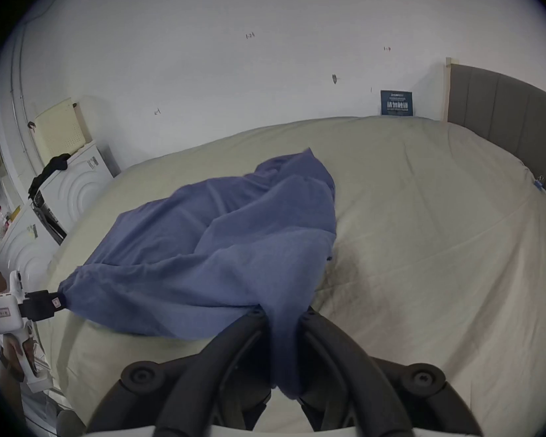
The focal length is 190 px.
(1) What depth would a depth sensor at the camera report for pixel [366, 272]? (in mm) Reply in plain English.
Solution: The depth is 202 millimetres.
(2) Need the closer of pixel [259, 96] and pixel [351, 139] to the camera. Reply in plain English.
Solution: Pixel [351, 139] is closer.
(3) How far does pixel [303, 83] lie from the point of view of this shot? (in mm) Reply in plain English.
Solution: The depth is 716 millimetres.
